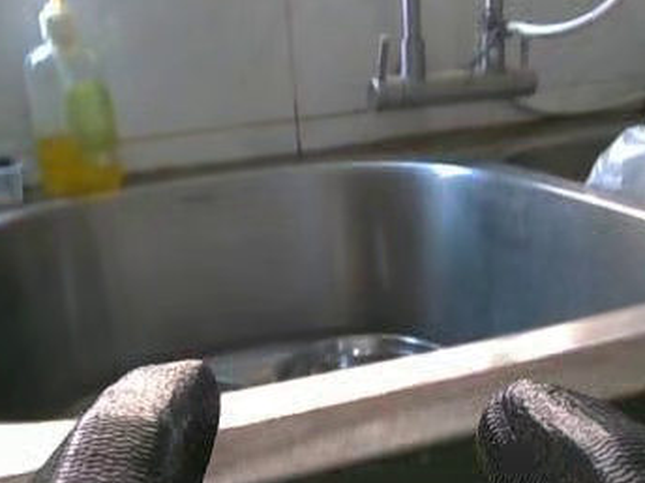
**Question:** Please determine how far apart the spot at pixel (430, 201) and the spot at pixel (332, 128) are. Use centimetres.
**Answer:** 16.0

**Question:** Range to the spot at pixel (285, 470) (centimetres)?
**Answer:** 21.2

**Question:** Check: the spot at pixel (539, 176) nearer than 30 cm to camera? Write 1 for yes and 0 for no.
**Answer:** 0

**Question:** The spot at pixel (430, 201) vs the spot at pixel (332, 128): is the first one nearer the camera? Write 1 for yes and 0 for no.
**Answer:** 1

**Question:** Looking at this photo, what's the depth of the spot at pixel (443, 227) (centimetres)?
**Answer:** 68.2

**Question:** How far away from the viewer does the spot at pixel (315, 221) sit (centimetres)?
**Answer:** 72.9

